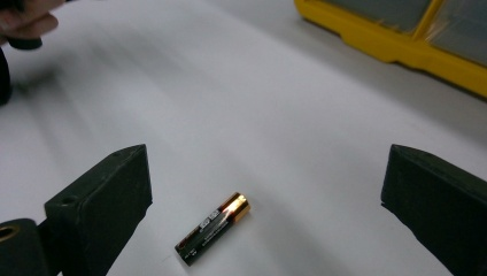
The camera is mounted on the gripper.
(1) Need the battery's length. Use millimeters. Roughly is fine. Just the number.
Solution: 48
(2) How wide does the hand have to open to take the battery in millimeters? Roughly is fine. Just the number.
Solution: 11
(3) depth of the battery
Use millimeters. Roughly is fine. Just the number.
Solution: 143
